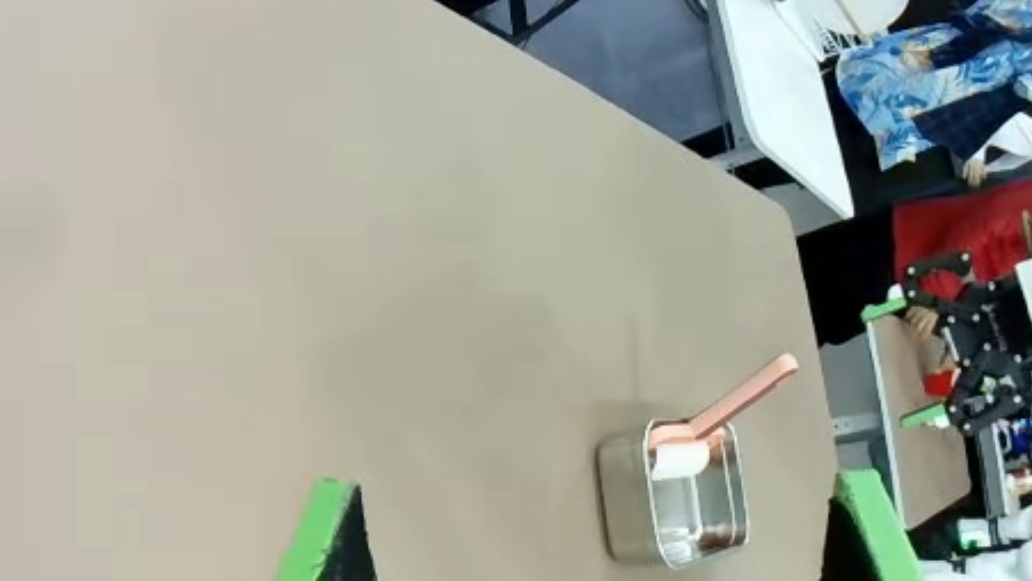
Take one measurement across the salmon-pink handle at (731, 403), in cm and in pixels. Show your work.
True size ≈ 11.0 cm
Edge pixels: (691, 433), (795, 359)
Apparent size = sqrt((795 - 691)^2 + (433 - 359)^2) = 128 px
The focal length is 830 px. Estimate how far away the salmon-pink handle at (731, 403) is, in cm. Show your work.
Depth = focal length * true size / apparent size = 830 * 11.0 / 128 = 71.3 cm
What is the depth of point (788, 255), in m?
1.26
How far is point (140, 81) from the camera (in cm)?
40.6
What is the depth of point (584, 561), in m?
0.63
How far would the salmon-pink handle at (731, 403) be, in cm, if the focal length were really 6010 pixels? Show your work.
Depth = focal length * true size / apparent size = 6010 * 11.0 / 128 = 516.5 cm
